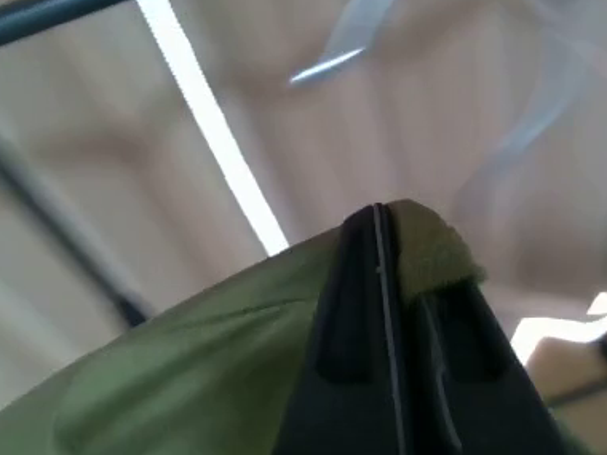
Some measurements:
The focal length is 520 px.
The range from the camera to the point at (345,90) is 699 millimeters.
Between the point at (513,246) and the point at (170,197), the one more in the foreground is the point at (170,197).
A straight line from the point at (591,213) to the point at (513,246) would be 160 millimeters long.
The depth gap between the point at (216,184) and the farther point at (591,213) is 212 millimeters.
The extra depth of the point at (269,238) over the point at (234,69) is 180 millimeters.
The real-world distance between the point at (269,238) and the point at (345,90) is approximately 266 millimeters.
